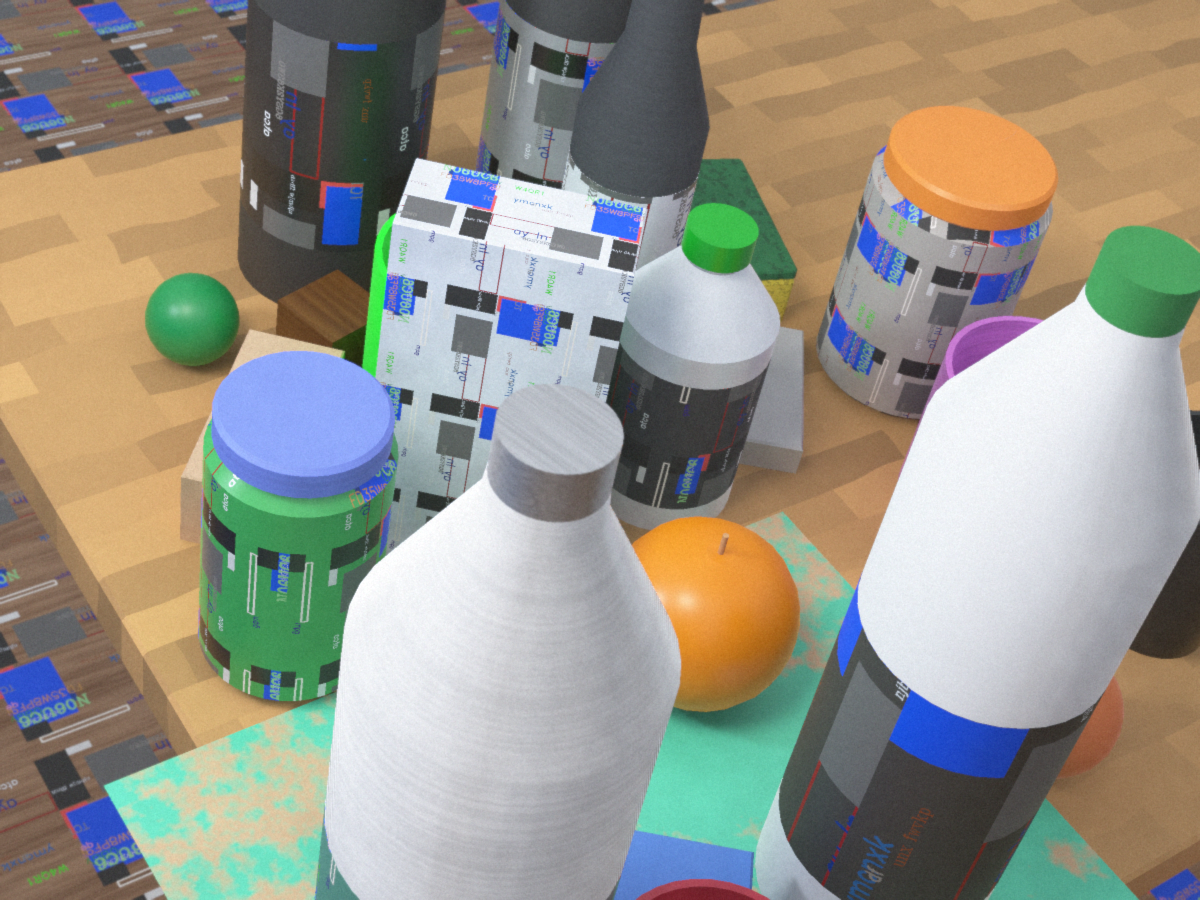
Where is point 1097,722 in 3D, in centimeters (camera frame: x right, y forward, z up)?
(19.8, 75.3, -10.9)

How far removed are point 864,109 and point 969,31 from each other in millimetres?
136

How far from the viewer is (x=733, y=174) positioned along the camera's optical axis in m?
0.999

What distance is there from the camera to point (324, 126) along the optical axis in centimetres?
84.4

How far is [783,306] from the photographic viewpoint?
96.4cm

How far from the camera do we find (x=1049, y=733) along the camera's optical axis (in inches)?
23.90

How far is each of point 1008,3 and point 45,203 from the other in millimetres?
654

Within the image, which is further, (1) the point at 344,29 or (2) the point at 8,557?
(2) the point at 8,557

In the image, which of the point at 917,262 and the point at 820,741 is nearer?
the point at 820,741

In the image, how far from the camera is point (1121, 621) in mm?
572

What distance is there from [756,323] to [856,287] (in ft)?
0.424

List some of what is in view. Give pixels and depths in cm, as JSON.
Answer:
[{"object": "bottle", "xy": [998, 595], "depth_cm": 56.3}]

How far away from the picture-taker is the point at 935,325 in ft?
2.914

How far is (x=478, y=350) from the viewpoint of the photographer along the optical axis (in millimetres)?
729

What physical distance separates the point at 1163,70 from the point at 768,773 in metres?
0.665

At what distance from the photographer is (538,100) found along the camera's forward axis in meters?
0.881

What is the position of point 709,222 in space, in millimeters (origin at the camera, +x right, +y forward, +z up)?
(45, 777, 94)

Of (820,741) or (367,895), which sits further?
(820,741)
